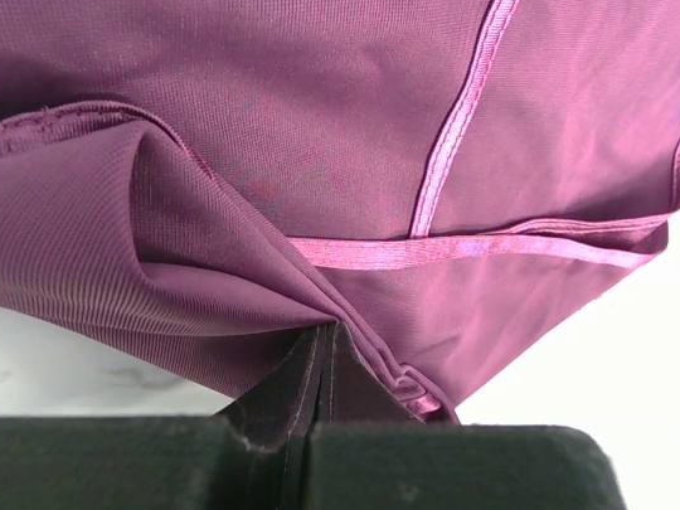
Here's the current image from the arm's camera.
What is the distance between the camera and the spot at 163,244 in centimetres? 10.4 cm
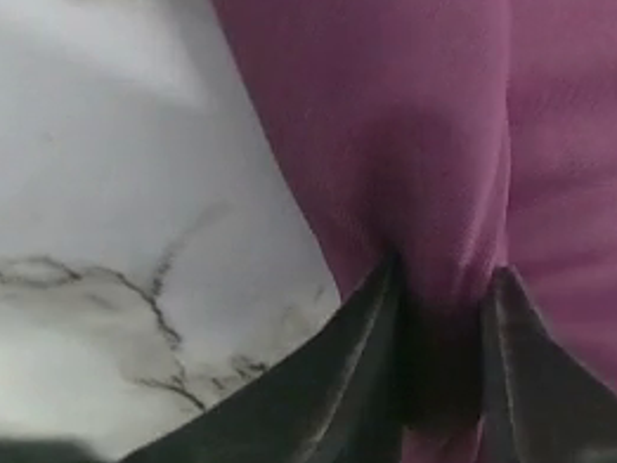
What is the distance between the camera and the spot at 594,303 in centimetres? 19.0 cm
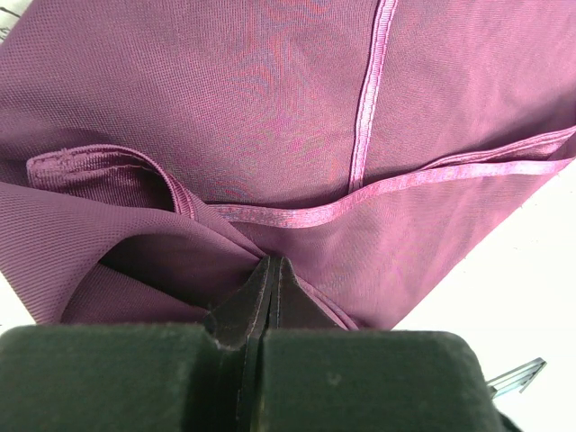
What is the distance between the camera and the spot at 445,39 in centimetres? 14.4 cm
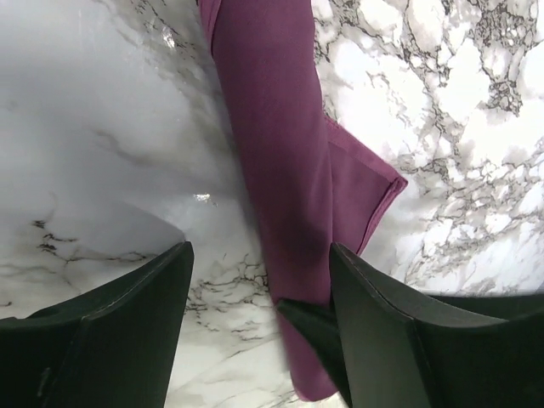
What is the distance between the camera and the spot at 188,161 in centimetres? 13.5 cm
